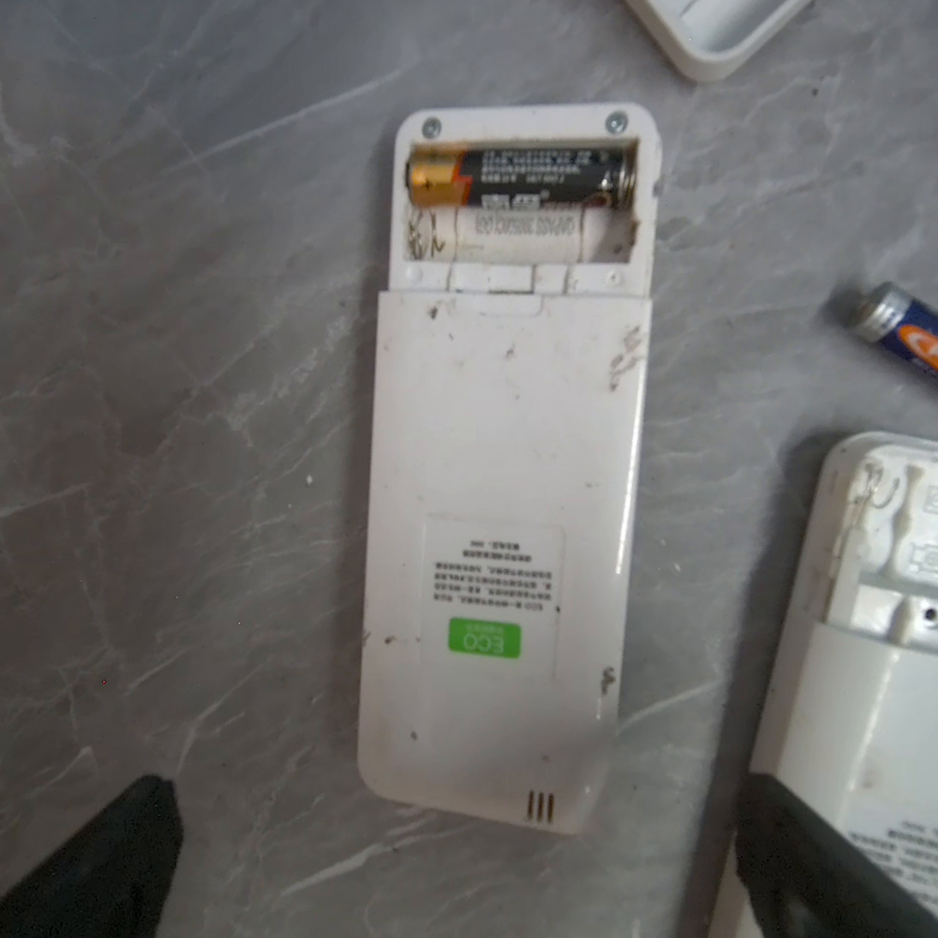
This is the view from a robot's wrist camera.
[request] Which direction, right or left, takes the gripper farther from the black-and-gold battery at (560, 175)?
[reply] Left
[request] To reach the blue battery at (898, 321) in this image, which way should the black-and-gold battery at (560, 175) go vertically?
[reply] Down
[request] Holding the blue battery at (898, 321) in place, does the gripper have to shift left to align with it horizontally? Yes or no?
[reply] No
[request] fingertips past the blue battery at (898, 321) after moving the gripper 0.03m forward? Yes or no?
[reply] No
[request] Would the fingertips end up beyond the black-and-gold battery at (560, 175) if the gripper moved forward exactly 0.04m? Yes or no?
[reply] No
